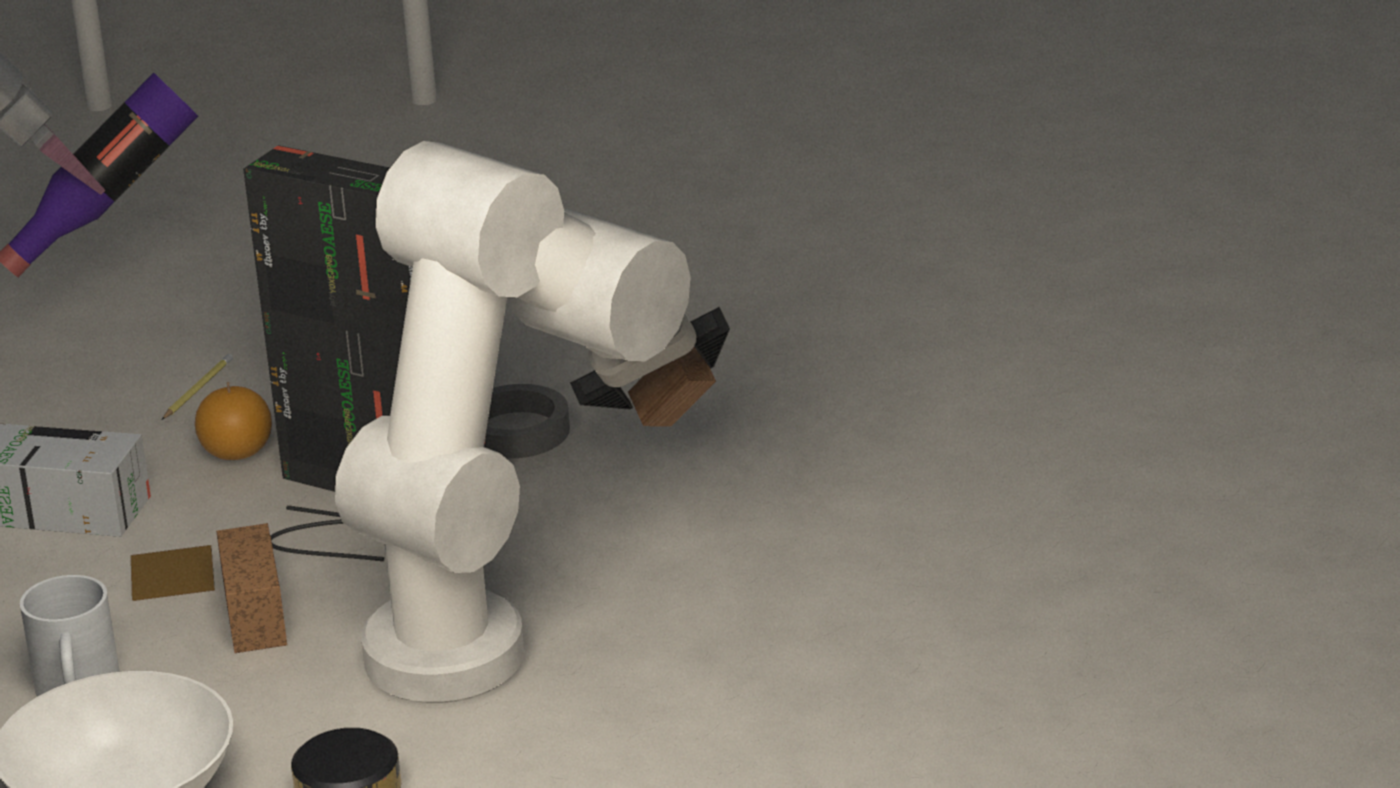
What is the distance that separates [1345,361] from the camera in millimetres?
3215

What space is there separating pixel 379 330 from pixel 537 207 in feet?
1.128

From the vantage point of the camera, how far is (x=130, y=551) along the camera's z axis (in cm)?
302.0

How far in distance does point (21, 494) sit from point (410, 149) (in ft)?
1.916

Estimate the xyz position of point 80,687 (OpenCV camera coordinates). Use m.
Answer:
(-0.502, 0.238, 2.732)

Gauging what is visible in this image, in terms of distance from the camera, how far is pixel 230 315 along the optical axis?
3418mm

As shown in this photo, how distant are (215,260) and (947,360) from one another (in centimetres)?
80.2

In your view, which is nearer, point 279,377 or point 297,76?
point 279,377

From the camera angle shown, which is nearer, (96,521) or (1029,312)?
(96,521)

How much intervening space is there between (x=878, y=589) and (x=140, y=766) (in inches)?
25.42

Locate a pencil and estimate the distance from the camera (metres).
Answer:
(198, 385), 3.277 metres

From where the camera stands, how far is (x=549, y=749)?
2.716 meters

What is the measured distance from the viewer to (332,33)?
4058mm

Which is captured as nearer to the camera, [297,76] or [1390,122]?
[1390,122]

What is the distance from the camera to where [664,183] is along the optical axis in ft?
11.943

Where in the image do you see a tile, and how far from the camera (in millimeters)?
[172, 573], 2975 millimeters

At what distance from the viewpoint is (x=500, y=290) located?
2673 millimetres

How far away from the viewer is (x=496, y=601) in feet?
9.350

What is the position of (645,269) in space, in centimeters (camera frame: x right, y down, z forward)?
(-4.4, -10.1, 272.1)
